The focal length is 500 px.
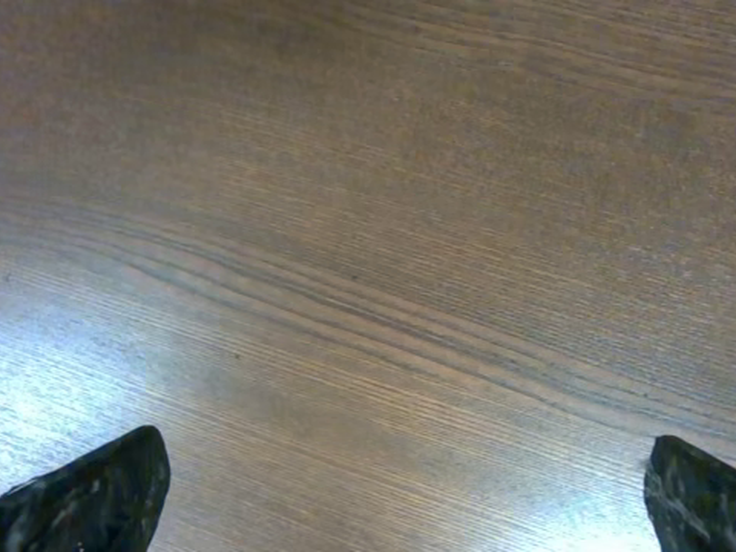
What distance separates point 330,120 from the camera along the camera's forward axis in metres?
0.283

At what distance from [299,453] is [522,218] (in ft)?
0.608

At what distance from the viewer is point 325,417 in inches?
11.47

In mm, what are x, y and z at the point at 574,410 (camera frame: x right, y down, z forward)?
(111, 72, 260)

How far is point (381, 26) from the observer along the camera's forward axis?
274 millimetres

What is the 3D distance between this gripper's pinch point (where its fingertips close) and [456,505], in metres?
0.210

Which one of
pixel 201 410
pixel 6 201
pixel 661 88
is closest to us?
pixel 661 88

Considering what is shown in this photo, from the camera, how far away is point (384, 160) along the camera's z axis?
27.7 cm

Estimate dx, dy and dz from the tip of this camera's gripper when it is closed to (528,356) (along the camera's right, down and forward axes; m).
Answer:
(0.079, 0.009, 0.169)

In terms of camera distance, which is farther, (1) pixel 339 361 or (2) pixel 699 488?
(1) pixel 339 361

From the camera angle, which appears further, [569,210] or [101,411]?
[101,411]

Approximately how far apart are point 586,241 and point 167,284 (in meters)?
0.242

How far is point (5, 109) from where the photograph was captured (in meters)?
0.329

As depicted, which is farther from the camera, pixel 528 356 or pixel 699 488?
pixel 528 356

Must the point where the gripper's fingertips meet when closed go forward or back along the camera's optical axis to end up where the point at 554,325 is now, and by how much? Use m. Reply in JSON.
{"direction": "forward", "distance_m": 0.165}

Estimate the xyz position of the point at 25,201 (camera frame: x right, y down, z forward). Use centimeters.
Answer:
(-21.3, -4.7, 32.9)

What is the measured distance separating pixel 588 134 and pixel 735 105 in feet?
0.241

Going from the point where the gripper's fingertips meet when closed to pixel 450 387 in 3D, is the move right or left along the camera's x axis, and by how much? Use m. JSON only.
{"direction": "right", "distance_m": 0.038}

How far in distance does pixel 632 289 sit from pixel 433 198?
0.116m

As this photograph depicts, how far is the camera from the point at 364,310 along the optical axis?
0.283m

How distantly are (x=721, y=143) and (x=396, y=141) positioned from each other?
0.553 feet

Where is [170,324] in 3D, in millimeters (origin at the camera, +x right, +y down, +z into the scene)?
(-118, 29, 310)

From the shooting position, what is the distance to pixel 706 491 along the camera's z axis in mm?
72

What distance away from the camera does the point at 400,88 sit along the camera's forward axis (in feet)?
0.895

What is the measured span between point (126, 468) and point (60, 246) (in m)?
0.287

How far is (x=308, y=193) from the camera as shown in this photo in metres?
0.287

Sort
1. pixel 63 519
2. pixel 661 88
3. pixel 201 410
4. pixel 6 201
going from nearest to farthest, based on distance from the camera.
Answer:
pixel 63 519 < pixel 661 88 < pixel 201 410 < pixel 6 201
